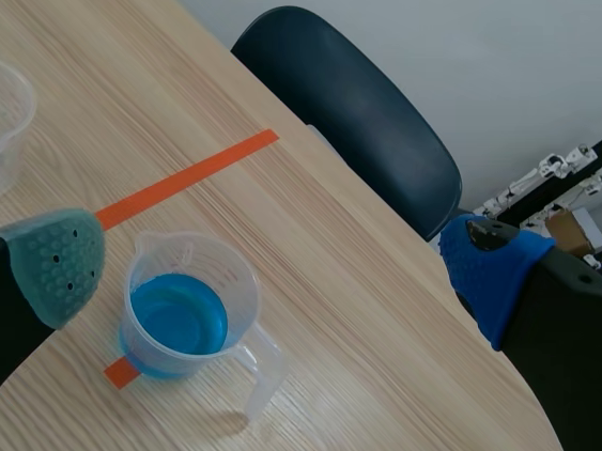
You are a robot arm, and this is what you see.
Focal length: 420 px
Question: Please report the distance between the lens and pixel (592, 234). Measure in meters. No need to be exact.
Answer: 1.90

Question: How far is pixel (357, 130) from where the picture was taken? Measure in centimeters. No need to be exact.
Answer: 63

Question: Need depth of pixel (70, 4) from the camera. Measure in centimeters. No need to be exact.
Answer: 50

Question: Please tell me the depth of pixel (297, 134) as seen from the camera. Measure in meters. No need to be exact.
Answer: 0.58

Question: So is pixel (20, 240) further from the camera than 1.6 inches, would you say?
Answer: yes

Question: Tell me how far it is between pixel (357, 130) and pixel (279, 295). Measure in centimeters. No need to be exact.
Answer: 32

